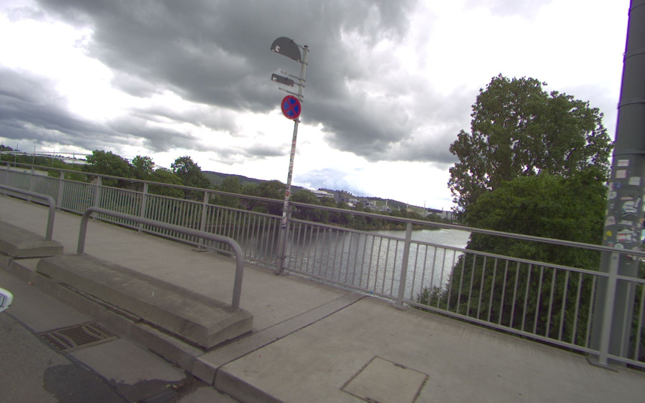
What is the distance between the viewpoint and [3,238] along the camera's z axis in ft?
17.8

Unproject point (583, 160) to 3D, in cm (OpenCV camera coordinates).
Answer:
(2892, -535, 3701)

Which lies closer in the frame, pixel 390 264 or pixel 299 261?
pixel 390 264

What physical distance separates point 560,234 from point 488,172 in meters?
23.9

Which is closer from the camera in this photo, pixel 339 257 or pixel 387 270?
pixel 387 270

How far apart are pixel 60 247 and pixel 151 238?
9.32 feet

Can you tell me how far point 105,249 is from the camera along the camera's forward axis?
6.47m

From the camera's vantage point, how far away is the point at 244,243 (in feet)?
21.6

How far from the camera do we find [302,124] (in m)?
6.01

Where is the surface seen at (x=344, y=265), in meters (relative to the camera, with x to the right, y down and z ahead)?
(0.34, 0.89, 5.53)

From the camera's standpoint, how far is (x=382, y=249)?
202 inches

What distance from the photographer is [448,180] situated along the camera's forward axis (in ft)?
129

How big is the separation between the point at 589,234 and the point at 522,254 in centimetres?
206

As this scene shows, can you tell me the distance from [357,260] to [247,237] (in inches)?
94.7

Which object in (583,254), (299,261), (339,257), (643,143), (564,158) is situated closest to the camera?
(643,143)

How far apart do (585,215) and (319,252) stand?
11219mm

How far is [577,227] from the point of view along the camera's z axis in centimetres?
1206

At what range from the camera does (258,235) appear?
6.32 meters

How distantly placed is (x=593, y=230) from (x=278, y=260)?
11.9 m

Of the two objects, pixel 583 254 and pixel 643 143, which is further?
pixel 583 254

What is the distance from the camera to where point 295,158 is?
598 centimetres

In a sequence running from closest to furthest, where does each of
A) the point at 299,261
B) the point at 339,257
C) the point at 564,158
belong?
the point at 339,257 → the point at 299,261 → the point at 564,158

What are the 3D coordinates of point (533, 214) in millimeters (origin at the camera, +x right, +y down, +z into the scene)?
(9207, 151, 14583)
